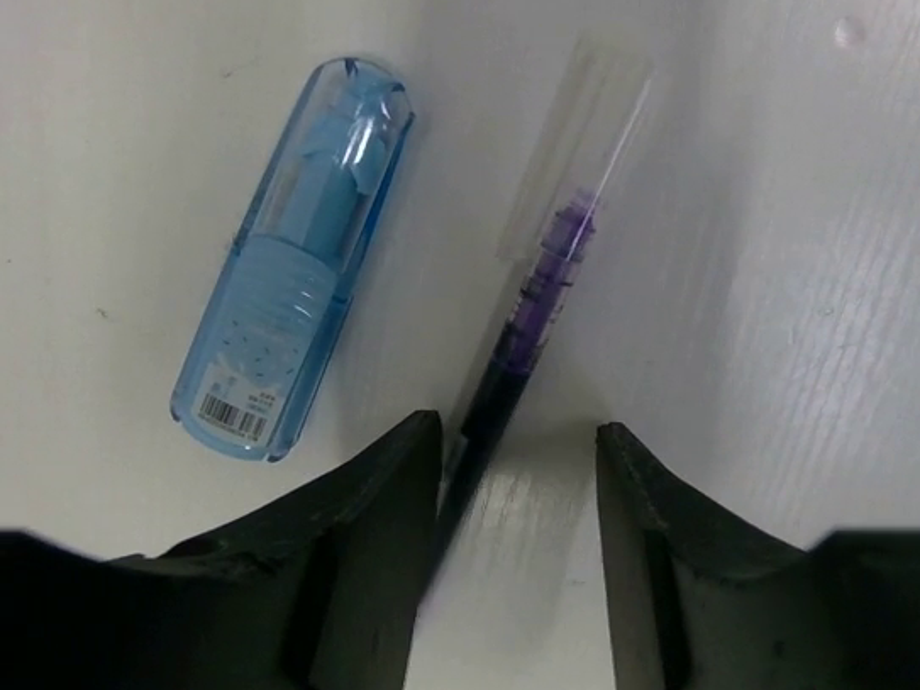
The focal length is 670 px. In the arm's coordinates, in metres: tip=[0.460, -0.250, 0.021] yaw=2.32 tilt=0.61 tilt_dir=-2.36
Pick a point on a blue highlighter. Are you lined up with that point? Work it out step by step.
Blue highlighter: at (265, 339)
Where the gripper would land if lowered straight down: (515, 430)
Error right in the picture ≈ -0.049 m
Error up in the picture ≈ 0.024 m
Picture right, in the arm's axes = (cos(yaw), sin(yaw)) = (cos(2.32), sin(2.32)) = (-0.681, 0.732)
Picture up, in the arm's axes = (-sin(yaw), cos(yaw)) = (-0.732, -0.681)
Move = error right × picture right + error up × picture up = -0.049 × (-0.681, 0.732) + 0.024 × (-0.732, -0.681) = (0.016, -0.052) m
New position = tip + move = (0.460, -0.250) + (0.016, -0.052) = (0.476, -0.302) m
Distance to move = √(0.016² + (-0.052)²) = 0.054 m
Lined up (within 0.02 m)? 0.054 ≥ 0.02, so no
